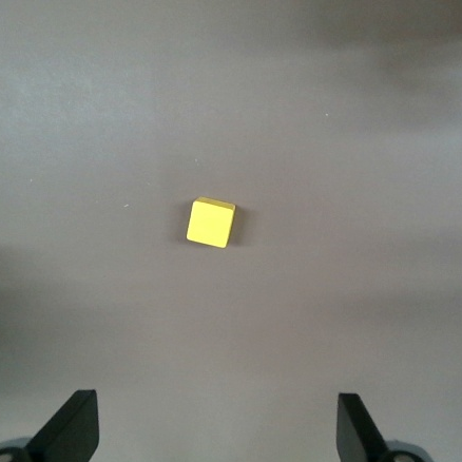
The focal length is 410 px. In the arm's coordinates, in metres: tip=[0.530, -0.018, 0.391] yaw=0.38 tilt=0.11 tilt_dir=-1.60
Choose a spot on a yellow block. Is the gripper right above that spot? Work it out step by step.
Yellow block: at (211, 216)
Where the gripper would land: (250, 234)
Offset right in the image ~ -0.046 m
Offset up in the image ~ 0.030 m
Image right, in the arm's axes = (cos(yaw), sin(yaw)) = (cos(0.38), sin(0.38)) = (0.929, 0.371)
Image up, in the arm's axes = (-sin(yaw), cos(yaw)) = (-0.371, 0.929)
Move = offset right * image right + offset up * image up = -0.046 * (0.929, 0.371) + 0.030 * (-0.371, 0.929) = (-0.054, 0.011) m
Target = tip + move = (0.530, -0.018) + (-0.054, 0.011) = (0.476, -0.007) m
Length of the move = sqrt((-0.054)**2 + 0.011**2) = 0.055 m
Lined up (within 0.02 m)? 0.055 >= 0.02, so no
